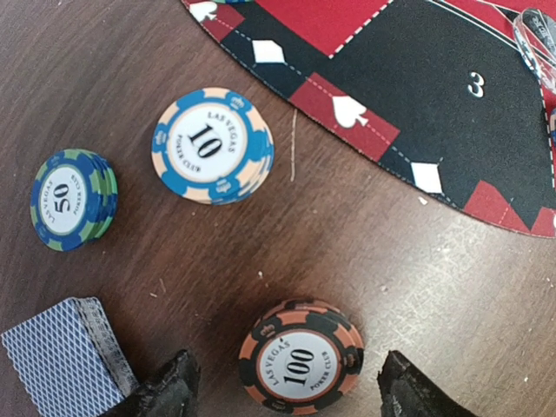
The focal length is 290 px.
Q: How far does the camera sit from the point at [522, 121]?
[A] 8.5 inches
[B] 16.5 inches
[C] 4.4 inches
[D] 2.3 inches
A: [C] 4.4 inches
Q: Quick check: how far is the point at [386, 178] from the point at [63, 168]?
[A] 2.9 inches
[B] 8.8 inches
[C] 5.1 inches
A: [C] 5.1 inches
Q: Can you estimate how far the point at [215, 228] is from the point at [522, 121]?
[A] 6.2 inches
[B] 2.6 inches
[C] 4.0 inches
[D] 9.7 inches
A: [A] 6.2 inches
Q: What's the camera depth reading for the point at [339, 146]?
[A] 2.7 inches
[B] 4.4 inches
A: [B] 4.4 inches
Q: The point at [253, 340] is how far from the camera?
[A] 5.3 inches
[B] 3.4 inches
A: [B] 3.4 inches
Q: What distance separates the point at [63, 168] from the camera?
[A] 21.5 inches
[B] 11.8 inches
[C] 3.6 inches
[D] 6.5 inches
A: [C] 3.6 inches
